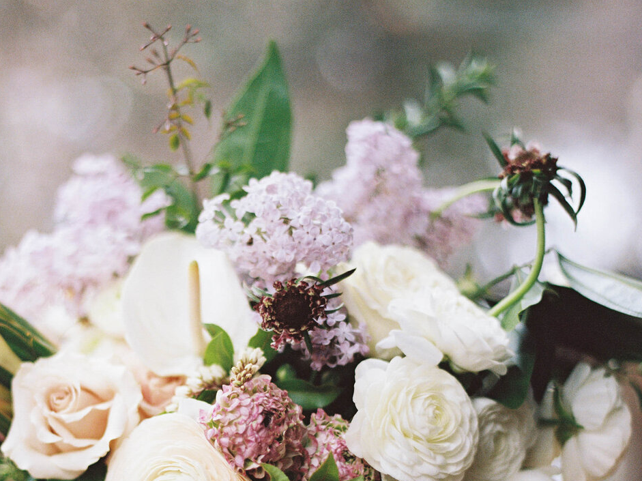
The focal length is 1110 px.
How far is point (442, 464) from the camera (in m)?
0.511
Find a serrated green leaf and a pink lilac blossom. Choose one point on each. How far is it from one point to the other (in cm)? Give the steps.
Serrated green leaf: at (258, 123), depth ≈ 66.2 cm
Pink lilac blossom: at (74, 243), depth ≈ 63.0 cm
Gap in the image plane ≈ 13.0 cm
Depth gap = 66.2 - 63.0 = 3.2 cm
Distance = √(gap in the image plane² + depth gap²) = √(13.0² + 3.2²) = 13.4 cm
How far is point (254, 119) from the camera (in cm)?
66.2
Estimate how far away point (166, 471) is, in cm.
52.2
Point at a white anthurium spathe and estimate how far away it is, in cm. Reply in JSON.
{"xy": [181, 303], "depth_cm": 59.4}
